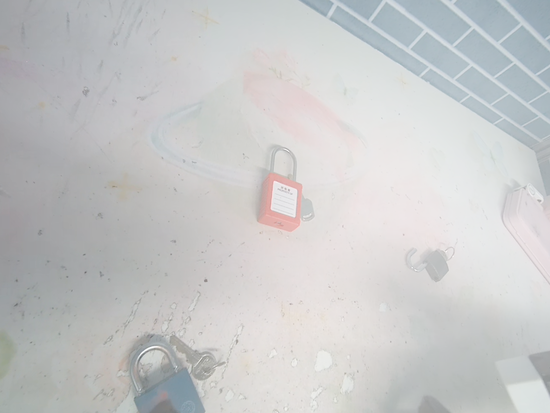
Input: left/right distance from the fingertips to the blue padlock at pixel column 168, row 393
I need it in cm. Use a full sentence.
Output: Taken left-right from the claw, the blue padlock at pixel column 168, row 393 is located 8.8 centimeters to the left.
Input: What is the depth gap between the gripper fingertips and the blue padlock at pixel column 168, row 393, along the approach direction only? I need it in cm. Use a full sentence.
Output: Moving straight along its axis, the tool tip reaches the level of the blue padlock at pixel column 168, row 393 after 7.6 centimeters.
